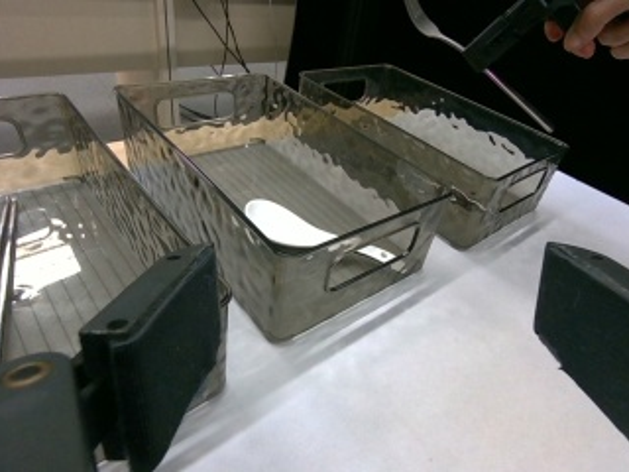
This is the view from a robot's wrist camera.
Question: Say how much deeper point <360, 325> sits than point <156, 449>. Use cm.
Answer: 22.5cm.

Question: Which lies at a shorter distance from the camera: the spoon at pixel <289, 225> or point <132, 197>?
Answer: Point <132, 197>.

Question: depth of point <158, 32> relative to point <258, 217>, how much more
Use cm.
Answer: 105.4cm.

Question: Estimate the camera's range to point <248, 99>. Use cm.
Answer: 45.8cm.

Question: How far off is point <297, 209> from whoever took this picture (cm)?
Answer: 39.5cm.

